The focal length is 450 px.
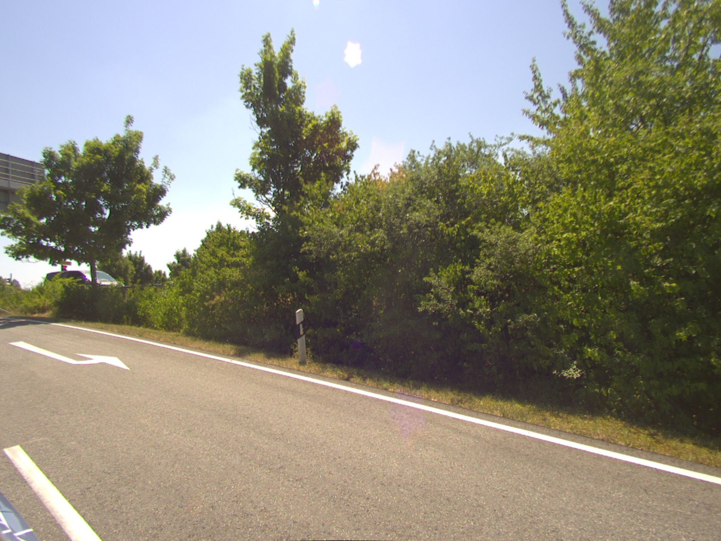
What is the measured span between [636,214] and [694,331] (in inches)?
55.5

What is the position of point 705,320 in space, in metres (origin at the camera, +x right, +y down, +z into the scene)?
(3.71, 0.52, 4.99)

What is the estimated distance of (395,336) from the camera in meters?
7.27

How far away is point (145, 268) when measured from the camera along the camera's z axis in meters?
70.9

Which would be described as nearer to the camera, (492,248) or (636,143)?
(636,143)

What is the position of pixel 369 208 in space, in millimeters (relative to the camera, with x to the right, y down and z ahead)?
(164, -1085, 8115)

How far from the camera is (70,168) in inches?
669

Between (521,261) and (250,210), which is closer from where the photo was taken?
(521,261)

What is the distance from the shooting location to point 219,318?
12.0 meters

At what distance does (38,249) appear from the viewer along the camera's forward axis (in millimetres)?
17322

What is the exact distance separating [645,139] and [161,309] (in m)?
14.0

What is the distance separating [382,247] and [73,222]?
46.3ft

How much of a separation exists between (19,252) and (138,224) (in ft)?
14.4

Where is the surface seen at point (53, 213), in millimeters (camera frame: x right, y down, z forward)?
(-11350, -2043, 16184)

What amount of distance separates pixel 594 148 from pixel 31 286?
79.3 ft

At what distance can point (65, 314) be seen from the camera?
17576 millimetres

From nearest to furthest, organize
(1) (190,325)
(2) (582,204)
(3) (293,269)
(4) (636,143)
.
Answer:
(2) (582,204), (4) (636,143), (3) (293,269), (1) (190,325)

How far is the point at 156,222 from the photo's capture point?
19.2 meters

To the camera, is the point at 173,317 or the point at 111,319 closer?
the point at 173,317

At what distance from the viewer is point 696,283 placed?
4.80 m

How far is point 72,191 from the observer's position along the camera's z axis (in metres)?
16.9

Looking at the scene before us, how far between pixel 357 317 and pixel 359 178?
309cm

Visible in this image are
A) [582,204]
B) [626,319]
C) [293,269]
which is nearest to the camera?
[626,319]
